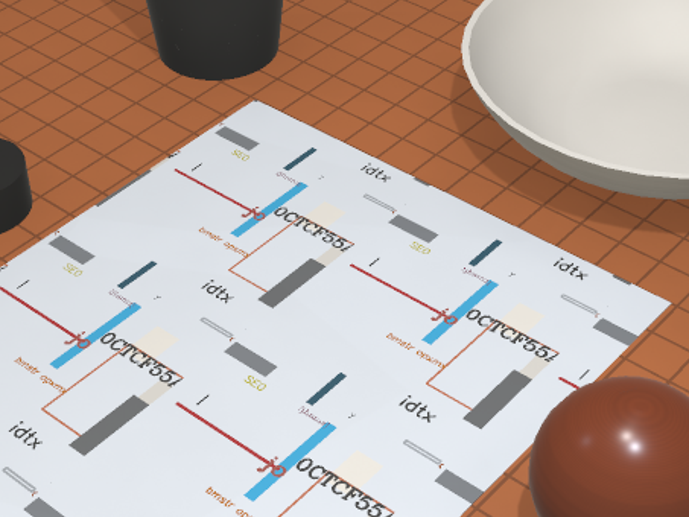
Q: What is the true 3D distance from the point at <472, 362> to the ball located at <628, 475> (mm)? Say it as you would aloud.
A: one hundred sixteen millimetres
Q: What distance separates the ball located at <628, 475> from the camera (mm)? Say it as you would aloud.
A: four hundred eighteen millimetres
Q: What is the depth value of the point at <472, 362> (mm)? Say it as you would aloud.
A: five hundred twenty-six millimetres
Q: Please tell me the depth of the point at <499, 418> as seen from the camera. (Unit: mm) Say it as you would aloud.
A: five hundred five millimetres
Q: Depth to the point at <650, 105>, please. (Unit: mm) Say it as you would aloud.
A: six hundred forty millimetres
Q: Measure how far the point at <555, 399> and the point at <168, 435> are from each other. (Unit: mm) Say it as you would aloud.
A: one hundred thirty-five millimetres
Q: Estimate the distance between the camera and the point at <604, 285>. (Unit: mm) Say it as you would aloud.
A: five hundred fifty-seven millimetres
